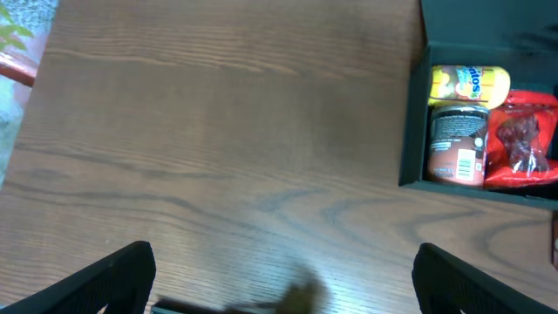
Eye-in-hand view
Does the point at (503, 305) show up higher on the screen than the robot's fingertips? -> No.
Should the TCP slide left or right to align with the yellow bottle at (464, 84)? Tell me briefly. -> Should be right.
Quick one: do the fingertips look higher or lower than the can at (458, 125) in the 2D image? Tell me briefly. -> In the 2D image, the fingertips appear lower than the can at (458, 125).
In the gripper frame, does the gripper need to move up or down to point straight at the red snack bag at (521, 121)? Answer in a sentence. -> Move down.
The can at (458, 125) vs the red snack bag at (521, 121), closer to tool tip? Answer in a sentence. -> The can is closer.
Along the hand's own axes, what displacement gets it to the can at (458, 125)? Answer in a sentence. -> Move the gripper 0.219 m to the right, 0.045 m down and 0.259 m forward.
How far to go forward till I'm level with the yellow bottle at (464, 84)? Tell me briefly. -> Approximately 0.299 m.
